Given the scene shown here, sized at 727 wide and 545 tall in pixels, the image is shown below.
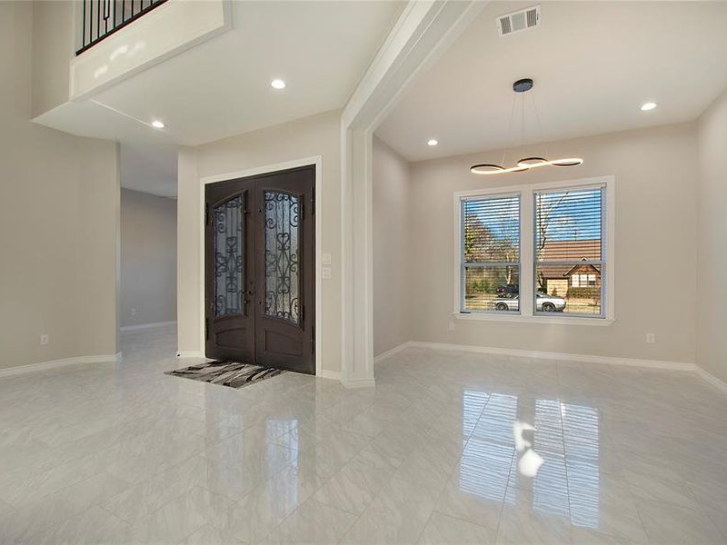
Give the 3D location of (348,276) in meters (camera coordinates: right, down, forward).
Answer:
(-0.16, 0.04, 3.82)

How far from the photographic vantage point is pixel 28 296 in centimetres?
425

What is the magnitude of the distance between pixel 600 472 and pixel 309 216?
342 cm

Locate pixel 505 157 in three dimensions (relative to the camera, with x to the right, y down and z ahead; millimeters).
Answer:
(2132, -1730, 5403)

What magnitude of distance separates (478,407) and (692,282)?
344cm

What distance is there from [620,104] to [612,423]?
3.37 meters

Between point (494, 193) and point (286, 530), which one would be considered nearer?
point (286, 530)

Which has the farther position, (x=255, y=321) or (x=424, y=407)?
(x=255, y=321)

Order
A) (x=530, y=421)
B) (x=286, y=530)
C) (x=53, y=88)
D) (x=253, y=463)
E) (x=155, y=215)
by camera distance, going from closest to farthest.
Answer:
(x=286, y=530), (x=253, y=463), (x=530, y=421), (x=53, y=88), (x=155, y=215)

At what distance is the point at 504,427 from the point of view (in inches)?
110

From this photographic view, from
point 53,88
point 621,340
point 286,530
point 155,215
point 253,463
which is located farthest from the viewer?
point 155,215

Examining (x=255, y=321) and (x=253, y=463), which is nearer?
(x=253, y=463)

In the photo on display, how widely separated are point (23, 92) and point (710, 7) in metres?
6.69

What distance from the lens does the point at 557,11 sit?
261cm

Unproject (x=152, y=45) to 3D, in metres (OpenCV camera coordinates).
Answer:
(-1.83, -1.96, 3.02)

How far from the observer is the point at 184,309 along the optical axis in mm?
5007

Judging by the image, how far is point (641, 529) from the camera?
67.4 inches

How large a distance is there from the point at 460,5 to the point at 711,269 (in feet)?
13.6

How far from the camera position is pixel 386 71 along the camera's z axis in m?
2.81

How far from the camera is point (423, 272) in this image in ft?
19.3

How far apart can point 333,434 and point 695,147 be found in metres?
5.36

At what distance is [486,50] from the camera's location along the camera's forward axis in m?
3.02

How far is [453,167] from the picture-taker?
5.69 meters
